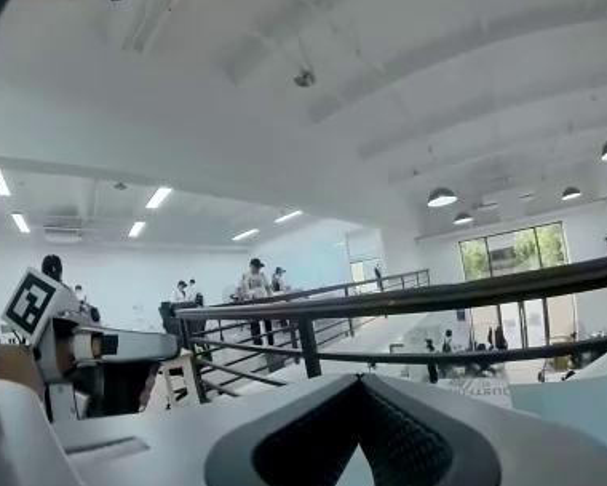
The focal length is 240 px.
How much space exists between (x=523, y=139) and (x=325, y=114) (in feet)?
11.24

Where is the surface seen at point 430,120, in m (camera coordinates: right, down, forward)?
(1.864, -1.946, 3.187)

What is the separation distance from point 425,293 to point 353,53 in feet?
9.00

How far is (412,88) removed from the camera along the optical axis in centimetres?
272.4

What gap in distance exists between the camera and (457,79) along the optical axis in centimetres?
241.7

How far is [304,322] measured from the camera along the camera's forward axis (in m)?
1.00

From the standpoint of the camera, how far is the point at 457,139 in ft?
11.16

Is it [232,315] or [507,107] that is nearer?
[232,315]

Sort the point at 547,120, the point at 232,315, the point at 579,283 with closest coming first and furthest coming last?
the point at 579,283 → the point at 232,315 → the point at 547,120

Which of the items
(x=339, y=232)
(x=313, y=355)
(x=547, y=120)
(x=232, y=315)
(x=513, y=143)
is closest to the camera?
(x=313, y=355)

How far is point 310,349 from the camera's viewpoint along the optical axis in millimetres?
982

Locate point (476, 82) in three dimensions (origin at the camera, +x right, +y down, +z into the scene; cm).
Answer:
(215.1, -222.2, 236.0)

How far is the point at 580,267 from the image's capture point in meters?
0.34

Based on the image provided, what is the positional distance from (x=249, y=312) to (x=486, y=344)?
662.9 cm

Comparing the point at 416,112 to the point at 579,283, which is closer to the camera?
the point at 579,283

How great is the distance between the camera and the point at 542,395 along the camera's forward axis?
0.29 metres

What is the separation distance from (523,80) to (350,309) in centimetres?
383.1

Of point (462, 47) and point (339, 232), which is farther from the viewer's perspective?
point (339, 232)

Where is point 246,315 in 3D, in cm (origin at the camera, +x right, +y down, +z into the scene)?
(-31.1, 38.2, 128.0)

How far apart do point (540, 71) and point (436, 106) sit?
155.3 cm

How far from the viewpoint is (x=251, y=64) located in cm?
225.1

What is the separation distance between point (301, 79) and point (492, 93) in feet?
8.90

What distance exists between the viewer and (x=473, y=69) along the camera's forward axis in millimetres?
2211
